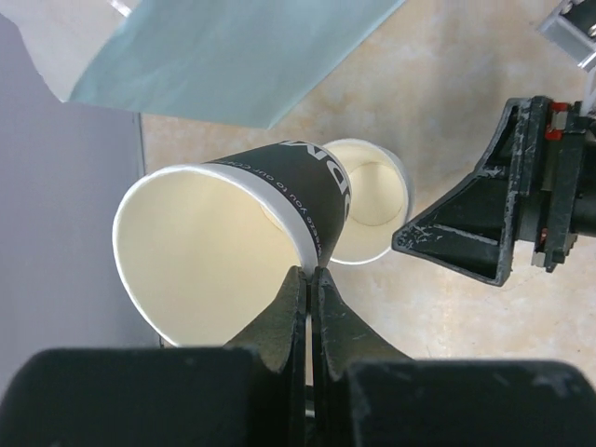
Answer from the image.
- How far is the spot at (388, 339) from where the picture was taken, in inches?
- 18.1 in.
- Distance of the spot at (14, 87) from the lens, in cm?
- 43.7 cm.
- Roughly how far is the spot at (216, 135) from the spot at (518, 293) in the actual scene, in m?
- 0.386 m.
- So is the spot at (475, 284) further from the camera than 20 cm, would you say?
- Yes.
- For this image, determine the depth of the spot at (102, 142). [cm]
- 54.7 cm.
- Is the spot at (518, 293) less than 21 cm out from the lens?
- No.
